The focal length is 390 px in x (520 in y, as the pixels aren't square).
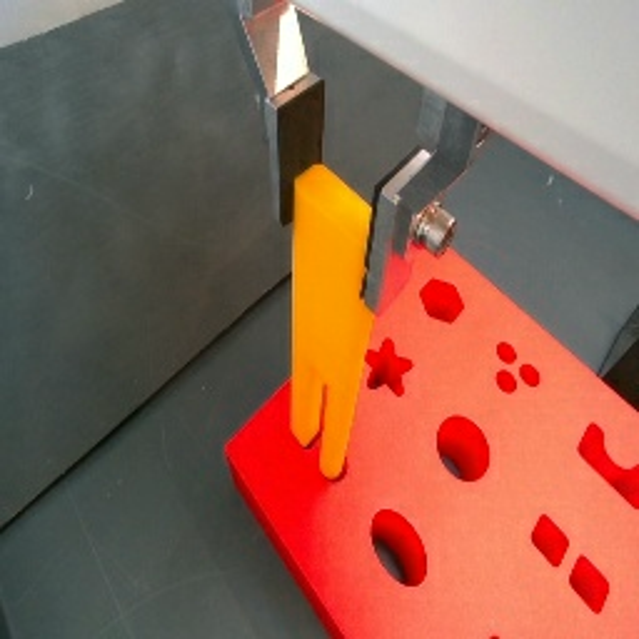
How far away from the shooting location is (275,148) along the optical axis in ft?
0.43

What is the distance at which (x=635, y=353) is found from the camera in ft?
0.98

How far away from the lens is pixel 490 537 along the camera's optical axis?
9.30 inches

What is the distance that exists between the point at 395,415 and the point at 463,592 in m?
0.09

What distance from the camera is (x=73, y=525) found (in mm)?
278

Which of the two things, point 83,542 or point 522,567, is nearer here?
point 522,567

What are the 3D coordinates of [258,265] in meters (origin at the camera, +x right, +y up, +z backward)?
(-0.049, 0.039, -0.358)

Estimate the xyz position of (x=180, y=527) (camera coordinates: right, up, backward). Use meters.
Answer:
(-0.094, -0.111, -0.280)

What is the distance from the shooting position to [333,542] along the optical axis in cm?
23.2

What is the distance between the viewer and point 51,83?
0.26 metres

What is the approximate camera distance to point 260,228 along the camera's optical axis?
0.35 meters

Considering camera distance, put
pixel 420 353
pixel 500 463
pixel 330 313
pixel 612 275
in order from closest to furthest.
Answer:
pixel 330 313 → pixel 500 463 → pixel 420 353 → pixel 612 275

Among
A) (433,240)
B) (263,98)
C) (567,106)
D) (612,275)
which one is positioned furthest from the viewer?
(612,275)

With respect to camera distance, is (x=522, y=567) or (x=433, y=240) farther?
(x=522, y=567)

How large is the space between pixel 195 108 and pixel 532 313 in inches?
13.44

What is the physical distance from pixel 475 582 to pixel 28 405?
0.30 metres

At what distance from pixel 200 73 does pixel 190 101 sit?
0.02 metres

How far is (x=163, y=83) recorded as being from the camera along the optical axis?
303 mm

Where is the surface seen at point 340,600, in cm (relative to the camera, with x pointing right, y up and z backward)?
(1.6, -11.7, -21.8)

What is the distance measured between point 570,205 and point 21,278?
54.5 centimetres

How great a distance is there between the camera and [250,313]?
1.212 feet

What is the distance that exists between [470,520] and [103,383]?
26.7cm

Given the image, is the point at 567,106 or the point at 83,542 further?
the point at 83,542
